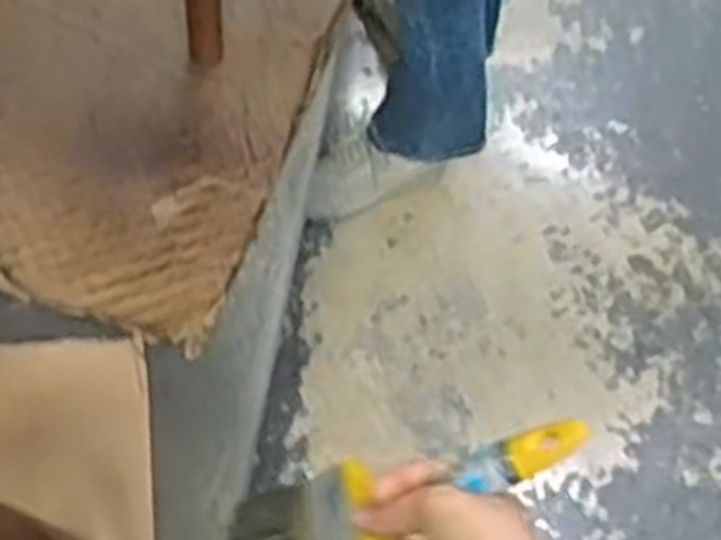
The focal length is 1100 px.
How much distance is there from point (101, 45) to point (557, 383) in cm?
77.1

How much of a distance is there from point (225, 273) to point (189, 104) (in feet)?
0.68

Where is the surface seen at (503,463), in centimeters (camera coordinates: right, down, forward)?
(7.6, 10.5, 59.7)

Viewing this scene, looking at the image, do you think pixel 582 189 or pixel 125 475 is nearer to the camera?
pixel 125 475

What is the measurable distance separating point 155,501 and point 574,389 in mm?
726

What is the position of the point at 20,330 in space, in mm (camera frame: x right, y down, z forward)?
(-349, 62, 1100)

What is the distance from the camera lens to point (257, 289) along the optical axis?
3.773 ft

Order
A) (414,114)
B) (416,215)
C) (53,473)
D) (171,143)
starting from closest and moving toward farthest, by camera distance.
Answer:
(53,473)
(171,143)
(414,114)
(416,215)

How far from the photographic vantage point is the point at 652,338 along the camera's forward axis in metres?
1.62

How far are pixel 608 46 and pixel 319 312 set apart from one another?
677 millimetres

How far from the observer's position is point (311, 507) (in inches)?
26.09

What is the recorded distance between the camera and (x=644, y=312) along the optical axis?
5.382ft

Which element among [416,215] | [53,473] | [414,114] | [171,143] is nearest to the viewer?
[53,473]

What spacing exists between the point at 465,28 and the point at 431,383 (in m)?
0.50

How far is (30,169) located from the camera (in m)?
1.18

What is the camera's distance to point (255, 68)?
4.102 feet

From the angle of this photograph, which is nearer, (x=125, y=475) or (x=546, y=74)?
(x=125, y=475)

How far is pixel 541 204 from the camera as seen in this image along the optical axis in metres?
1.72

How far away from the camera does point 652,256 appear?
1.68m

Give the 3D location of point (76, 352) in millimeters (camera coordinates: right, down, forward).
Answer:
(-288, 83, 1092)

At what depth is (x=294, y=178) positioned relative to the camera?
3.965ft

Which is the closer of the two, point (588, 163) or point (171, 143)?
point (171, 143)

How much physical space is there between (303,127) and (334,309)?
0.43 metres
